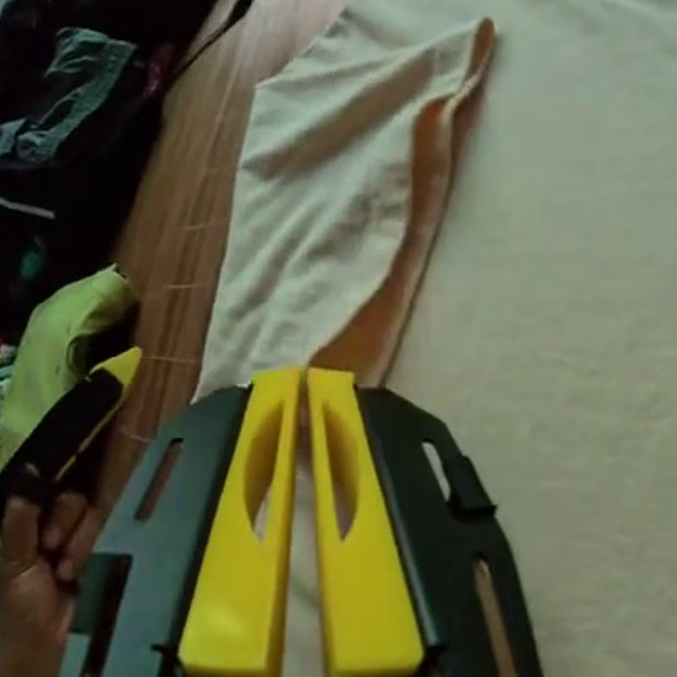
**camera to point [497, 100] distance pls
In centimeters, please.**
17.3 centimeters.

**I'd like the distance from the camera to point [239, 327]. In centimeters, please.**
24.9 centimeters.

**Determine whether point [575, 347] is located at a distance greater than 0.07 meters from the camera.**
Yes.

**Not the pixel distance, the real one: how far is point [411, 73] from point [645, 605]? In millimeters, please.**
228 millimeters.

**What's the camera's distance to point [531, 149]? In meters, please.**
0.157 meters.

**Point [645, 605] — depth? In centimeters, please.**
9.0 centimeters.

